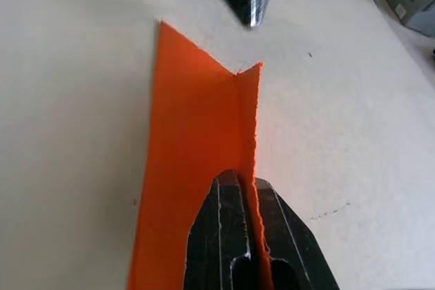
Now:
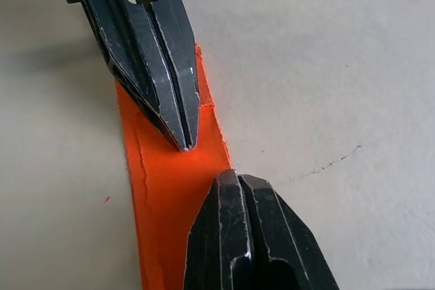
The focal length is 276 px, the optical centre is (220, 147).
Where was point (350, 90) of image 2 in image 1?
[343, 155]
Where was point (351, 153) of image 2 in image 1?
[341, 208]
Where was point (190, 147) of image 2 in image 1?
moved
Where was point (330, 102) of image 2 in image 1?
[328, 161]
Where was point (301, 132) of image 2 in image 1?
[304, 181]
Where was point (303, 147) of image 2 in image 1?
[305, 194]
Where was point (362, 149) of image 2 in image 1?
[350, 207]
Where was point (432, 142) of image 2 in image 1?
[400, 213]
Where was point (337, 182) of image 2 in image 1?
[329, 231]
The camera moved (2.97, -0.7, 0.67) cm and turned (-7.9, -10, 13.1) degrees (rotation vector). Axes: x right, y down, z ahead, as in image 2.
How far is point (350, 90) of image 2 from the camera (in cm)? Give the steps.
Match in image 1: (343, 155)
Lens distortion: small
Without the rotation = (343, 155) rotated by (7.9, 10, -13.1) degrees = (402, 78)
Parallax in x = 402 - 350 = 52 px
Pixels from centre = 402 - 220 = 182 px
Depth = (focal length * move right - pixels from centre * move ahead) / parallax = (276 * 2.97 - 182 * 0.67) / 52 = (819.72 - 121.94) / 52 = 697.78 / 52 = 13.4 cm
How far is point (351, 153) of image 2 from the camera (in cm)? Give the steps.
Match in image 1: (341, 208)
Lens distortion: small
Without the rotation = (341, 208) rotated by (7.9, 10, -13.1) degrees = (409, 136)
Parallax in x = 409 - 351 = 58 px
Pixels from centre = 409 - 220 = 189 px
Depth = (focal length * move right - pixels from centre * move ahead) / parallax = (276 * 2.97 - 189 * 0.67) / 58 = (819.72 - 126.63) / 58 = 693.09 / 58 = 11.9 cm
